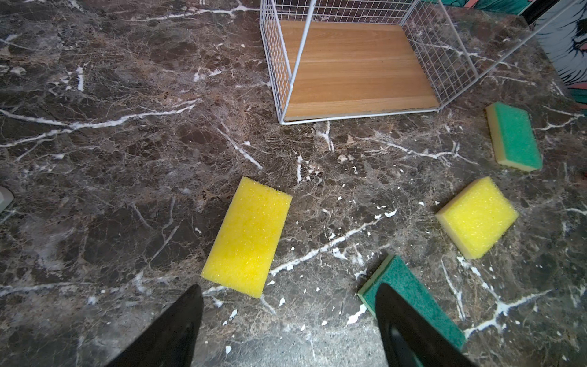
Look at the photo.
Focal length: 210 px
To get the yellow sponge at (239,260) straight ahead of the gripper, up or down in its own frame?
down

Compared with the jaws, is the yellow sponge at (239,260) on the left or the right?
left

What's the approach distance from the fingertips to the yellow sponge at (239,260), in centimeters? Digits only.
10.5

